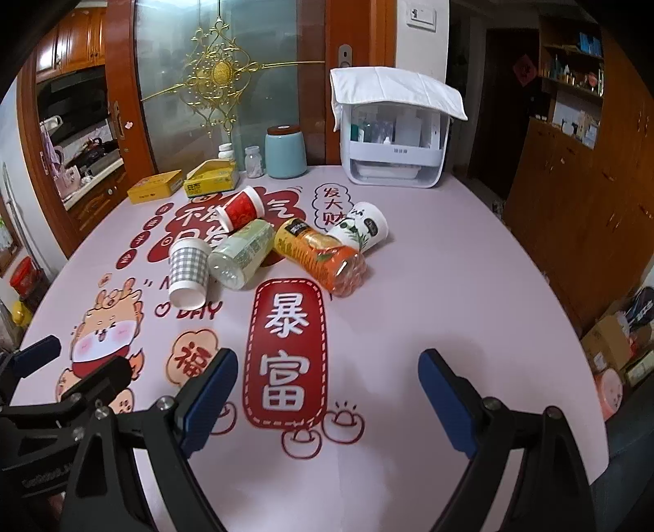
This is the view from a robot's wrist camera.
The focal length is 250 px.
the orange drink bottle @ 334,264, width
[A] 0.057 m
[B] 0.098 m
[A]
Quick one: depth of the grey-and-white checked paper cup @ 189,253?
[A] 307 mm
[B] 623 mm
[A]
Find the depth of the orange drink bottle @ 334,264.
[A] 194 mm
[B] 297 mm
[B]
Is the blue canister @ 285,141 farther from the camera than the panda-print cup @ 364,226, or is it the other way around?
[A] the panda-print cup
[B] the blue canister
[B]
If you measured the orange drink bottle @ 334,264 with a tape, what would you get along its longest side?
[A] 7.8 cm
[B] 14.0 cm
[B]
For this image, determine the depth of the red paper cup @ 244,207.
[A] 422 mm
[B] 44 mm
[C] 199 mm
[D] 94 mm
[A]
